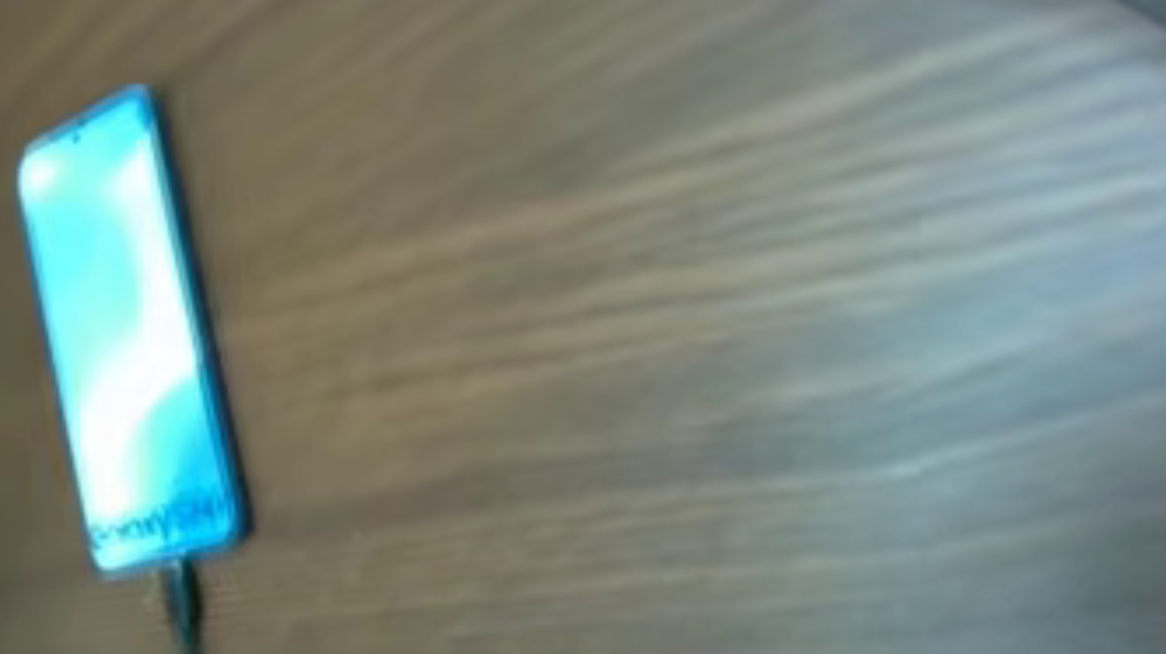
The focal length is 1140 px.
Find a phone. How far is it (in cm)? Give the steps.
Pixel: (110, 250)
Edge pixels: (84, 116), (174, 558)
Size in the image = sqrt((174 - 84)^2 + (558 - 116)^2) = 451 px
Actual size: about 16.1 cm
Depth = focal length * actual size / size in the image = 1140 * 16.1 / 451 = 40.7 cm
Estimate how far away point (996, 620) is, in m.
0.264
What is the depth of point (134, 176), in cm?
39.4
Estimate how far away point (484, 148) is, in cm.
33.0
